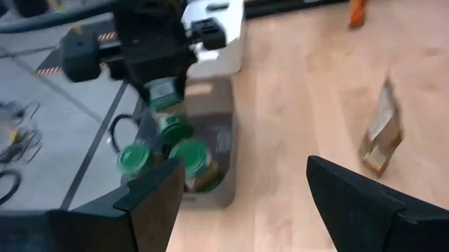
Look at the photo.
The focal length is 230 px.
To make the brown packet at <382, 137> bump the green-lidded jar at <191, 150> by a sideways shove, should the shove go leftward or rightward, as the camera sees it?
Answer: Leftward.
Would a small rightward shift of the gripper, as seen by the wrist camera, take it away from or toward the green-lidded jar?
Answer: Away from.
